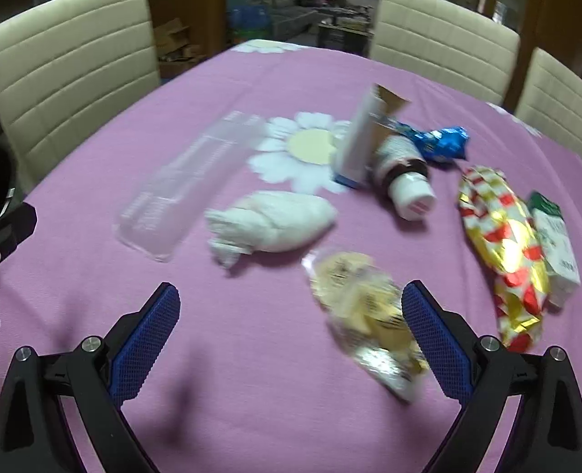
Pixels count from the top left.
Compute the depth of the crumpled white tissue wad at pixel x=269, y=223 in camera coordinates. Give it in centimeters. Just the number.
16.4
Can you see whether the pink tablecloth at pixel x=246, y=410 or the white cap at pixel x=413, y=197 is farther from the camera?
white cap
Need depth of the red-and-gold foil bag at pixel x=505, y=246 from the camera. Give it in centimeters. Just the number.
16.5
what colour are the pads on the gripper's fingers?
they're blue.
depth from camera for the blue foil wrapper at pixel x=441, y=141
Give it in centimeters. Just the number.
24.2
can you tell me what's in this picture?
a gripper with blue pads is reaching over a table with a pink cloth, where packets, a crumpled white wad, a small bottle and other bits are spread out, with pale chairs behind.
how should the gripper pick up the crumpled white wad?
close on it gently from both sides, since it looks soft and could squash or tear.
